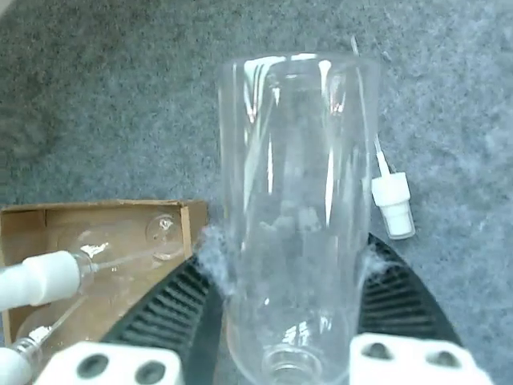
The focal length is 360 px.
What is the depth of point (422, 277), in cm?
24.5
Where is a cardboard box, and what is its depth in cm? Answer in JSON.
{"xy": [29, 222], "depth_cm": 28.7}
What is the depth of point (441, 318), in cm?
8.2
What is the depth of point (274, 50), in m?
0.256
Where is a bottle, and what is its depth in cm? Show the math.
Pixel: (109, 252)
Opposite edges: (84, 230), (94, 294)
Size in the image = sqrt((94 - 84)^2 + (294 - 230)^2) = 65 px
Real size: about 5.3 cm
Depth = focal length * real size / size in the image = 360 * 5.3 / 65 = 29.4 cm
